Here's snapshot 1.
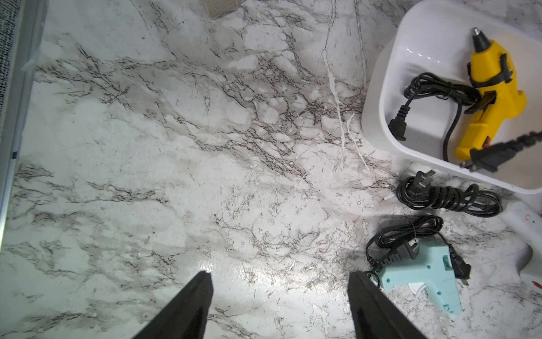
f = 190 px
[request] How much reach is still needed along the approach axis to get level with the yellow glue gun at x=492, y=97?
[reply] 19 centimetres
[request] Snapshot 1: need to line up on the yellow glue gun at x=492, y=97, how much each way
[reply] Right: 28 centimetres / up: 6 centimetres
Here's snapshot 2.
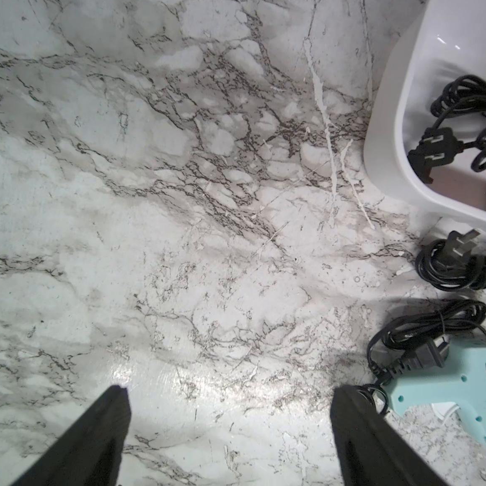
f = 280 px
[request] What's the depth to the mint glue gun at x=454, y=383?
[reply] 24 centimetres
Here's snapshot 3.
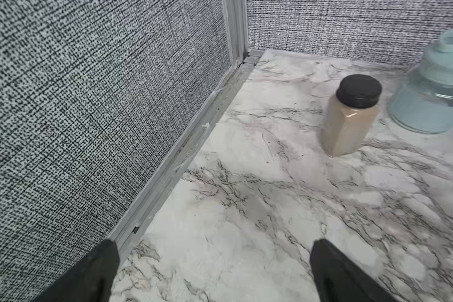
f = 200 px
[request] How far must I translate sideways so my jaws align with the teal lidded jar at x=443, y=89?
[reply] Right: 28 centimetres
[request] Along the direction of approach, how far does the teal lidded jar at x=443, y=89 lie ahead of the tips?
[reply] 18 centimetres
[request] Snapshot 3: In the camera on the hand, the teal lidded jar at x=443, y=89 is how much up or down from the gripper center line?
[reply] Up: 2 centimetres
